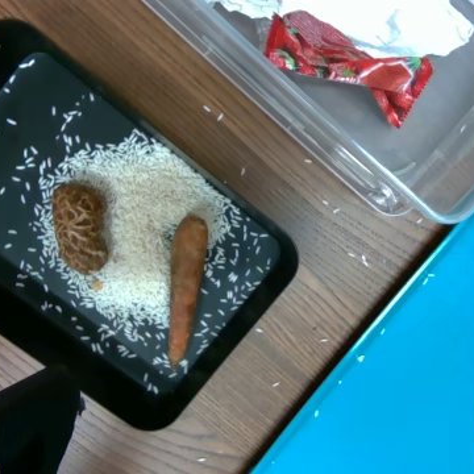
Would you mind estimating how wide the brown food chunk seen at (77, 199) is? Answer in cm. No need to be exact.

3 centimeters.

